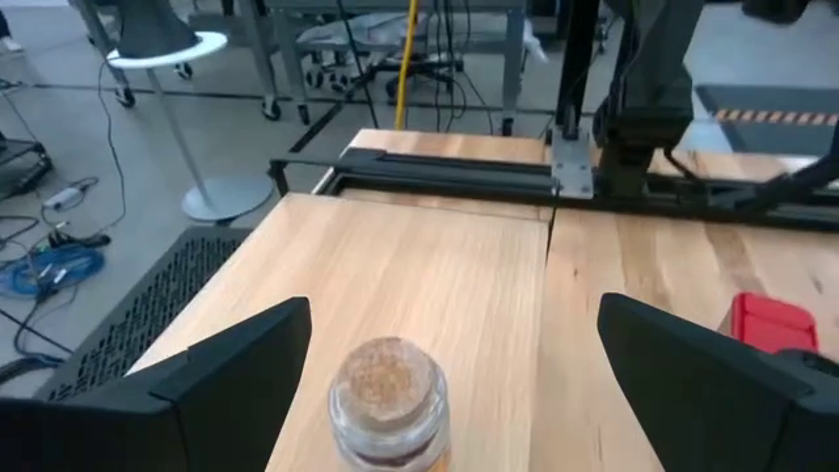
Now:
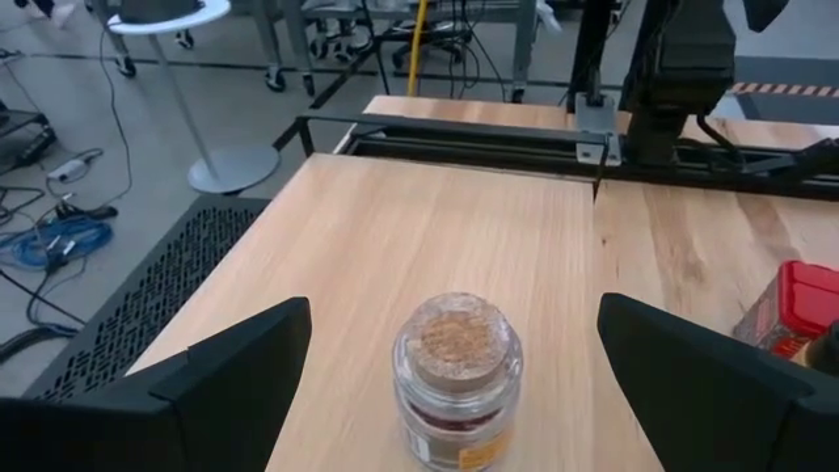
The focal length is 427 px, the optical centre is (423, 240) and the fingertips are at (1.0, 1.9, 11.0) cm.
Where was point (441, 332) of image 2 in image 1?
[369, 374]
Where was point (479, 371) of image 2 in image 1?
[399, 412]
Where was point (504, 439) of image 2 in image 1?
out of view
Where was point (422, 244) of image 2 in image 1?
[383, 282]
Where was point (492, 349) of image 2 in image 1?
[413, 391]
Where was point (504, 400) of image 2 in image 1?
[426, 438]
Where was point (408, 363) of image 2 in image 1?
[340, 404]
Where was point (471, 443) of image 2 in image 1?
out of view
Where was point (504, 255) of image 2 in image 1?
[459, 292]
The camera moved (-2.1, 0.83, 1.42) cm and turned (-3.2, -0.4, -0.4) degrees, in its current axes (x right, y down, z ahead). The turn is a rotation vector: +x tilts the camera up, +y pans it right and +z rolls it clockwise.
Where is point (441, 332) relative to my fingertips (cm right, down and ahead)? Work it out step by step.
Same point in image 1: (369, 374)
Lens distortion: small
Corrected for the turn = (369, 374) rotated by (3.2, 0.4, 0.4) degrees = (372, 348)
Parallax in x = 372 - 441 = -69 px
Pixels from centre = 372 - 423 = -51 px
Depth = (focal length * move right - pixels from centre * move ahead) / parallax = (427 * (-2.1) - (-51) * 1.42) / (-69) = (-896.7 - (-72.42)) / (-69) = -824.28 / (-69) = 11.9 cm
Right of the camera = (x - centre x) * depth / focal length = (441 - 423) * 11.9 / 427 = 0.5 cm
Down from the camera = (y - centre y) * depth / focal length = (332 - 240) * 11.9 / 427 = 2.6 cm
From the fingertips = (right, down, depth) - fingertips = (0.5, 2.6, 11.9) - (1.0, 1.9, 11.0) = (-0.5, 0.7, 0.9) cm
If I closed now, would that point be between the fingertips? maybe
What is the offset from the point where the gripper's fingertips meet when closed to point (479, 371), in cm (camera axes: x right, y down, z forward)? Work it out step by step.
Same point in image 1: (399, 412)
Lens distortion: small
Corrected for the turn = (399, 412) rotated by (3.2, 0.4, 0.4) degrees = (401, 385)
Parallax in x = 401 - 479 = -78 px
Pixels from centre = 401 - 423 = -22 px
Depth = (focal length * move right - pixels from centre * move ahead) / parallax = (427 * (-2.1) - (-22) * 1.42) / (-78) = (-896.7 - (-31.24)) / (-78) = -865.46 / (-78) = 11.1 cm
Right of the camera = (x - centre x) * depth / focal length = (479 - 423) * 11.1 / 427 = 1.5 cm
Down from the camera = (y - centre y) * depth / focal length = (371 - 240) * 11.1 / 427 = 3.4 cm
From the fingertips = (right, down, depth) - fingertips = (1.5, 3.4, 11.1) - (1.0, 1.9, 11.0) = (0.5, 1.5, 0.1) cm
If I closed now, would that point be between the fingertips? maybe
